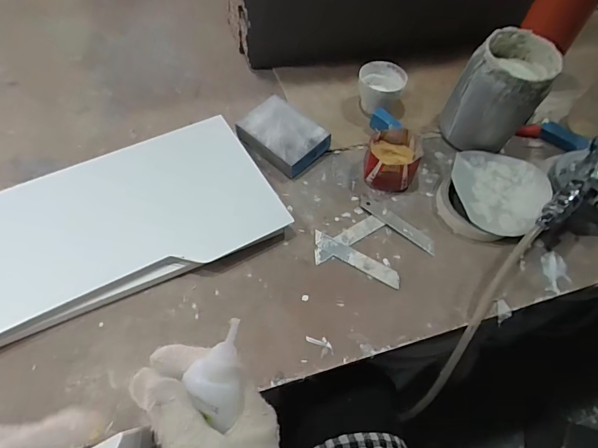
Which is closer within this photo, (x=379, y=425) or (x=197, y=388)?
(x=197, y=388)

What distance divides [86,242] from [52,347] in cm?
11.4

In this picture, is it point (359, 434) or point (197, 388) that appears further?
point (359, 434)

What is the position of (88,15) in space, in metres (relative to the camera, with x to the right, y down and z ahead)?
(-0.331, -0.327, 0.621)

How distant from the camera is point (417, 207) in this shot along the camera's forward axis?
461 mm

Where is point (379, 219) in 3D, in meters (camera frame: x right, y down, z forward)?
(0.091, -0.005, 0.448)

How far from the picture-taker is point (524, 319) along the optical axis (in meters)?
0.868

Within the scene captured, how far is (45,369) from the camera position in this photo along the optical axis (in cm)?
34.5

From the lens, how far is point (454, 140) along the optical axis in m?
0.504

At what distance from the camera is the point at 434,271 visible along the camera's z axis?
1.374 feet

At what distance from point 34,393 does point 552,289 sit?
0.500 meters

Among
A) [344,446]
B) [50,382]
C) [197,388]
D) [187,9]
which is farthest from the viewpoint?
[187,9]

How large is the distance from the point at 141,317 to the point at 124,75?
36.1 centimetres

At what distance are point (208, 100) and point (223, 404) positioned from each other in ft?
1.396

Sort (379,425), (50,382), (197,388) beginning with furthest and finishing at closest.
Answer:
(379,425) → (50,382) → (197,388)

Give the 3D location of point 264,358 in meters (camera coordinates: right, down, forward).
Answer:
(-0.032, 0.122, 0.360)

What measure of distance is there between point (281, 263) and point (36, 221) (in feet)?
0.843

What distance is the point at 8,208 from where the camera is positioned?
404 mm

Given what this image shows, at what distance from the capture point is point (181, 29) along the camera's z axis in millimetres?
617

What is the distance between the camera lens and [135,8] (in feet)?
2.103

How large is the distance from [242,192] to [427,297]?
22.6 centimetres

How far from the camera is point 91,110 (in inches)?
20.31

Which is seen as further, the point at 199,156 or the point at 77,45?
the point at 77,45
